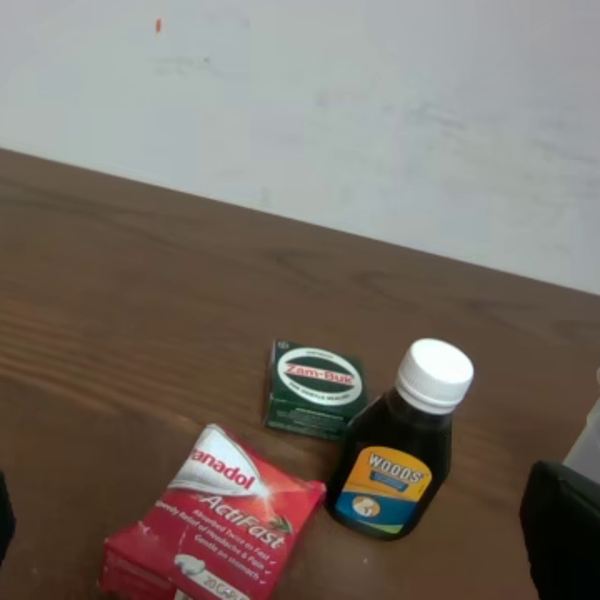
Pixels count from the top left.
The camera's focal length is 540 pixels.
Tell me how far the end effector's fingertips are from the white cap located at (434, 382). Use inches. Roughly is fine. 6 in
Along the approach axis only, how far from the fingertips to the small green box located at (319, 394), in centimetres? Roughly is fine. 21 cm
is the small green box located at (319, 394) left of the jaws nope
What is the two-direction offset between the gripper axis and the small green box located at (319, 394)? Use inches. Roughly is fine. right 2 in, down 5 in
